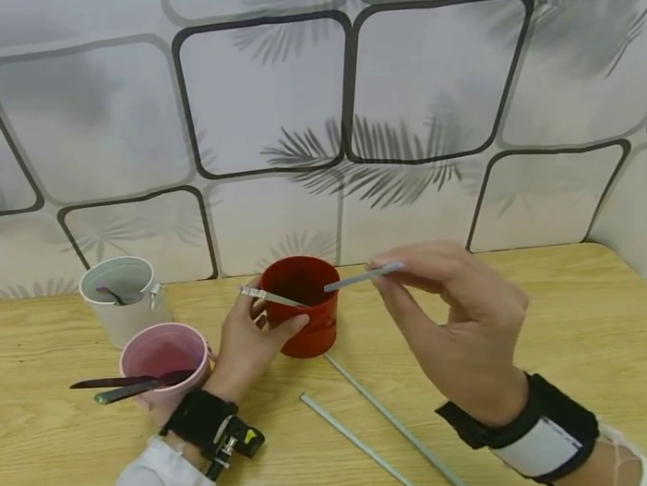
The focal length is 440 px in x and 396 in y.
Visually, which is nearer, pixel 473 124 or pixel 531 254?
pixel 473 124

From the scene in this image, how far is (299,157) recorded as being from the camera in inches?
22.94

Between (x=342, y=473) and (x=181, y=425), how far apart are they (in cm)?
18.4

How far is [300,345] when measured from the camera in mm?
533

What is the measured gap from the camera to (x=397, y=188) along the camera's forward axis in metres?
0.64

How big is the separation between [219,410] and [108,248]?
0.33 meters

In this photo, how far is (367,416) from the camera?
51.4 cm

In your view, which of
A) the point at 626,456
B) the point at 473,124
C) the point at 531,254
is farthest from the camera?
the point at 531,254

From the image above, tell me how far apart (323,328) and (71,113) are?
0.39m

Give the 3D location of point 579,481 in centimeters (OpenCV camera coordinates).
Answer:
(17.2, 18.2, 33.2)

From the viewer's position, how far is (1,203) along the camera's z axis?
493 mm

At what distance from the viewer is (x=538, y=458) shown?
31.2 centimetres

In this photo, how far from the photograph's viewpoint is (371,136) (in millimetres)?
589

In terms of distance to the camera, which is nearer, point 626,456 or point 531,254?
point 626,456

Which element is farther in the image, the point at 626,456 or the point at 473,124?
the point at 473,124

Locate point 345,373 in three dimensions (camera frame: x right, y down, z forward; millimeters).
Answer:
(26, 180, 557)

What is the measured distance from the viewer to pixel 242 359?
43.7 cm

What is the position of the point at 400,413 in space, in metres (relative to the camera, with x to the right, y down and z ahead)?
(0.087, 0.218, 0.522)

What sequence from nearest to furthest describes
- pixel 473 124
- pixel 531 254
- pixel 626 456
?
pixel 626 456
pixel 473 124
pixel 531 254

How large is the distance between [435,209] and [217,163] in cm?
31.8

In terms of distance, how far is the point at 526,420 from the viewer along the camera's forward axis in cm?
32.0

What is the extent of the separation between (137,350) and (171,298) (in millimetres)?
191

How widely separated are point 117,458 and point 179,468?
141mm
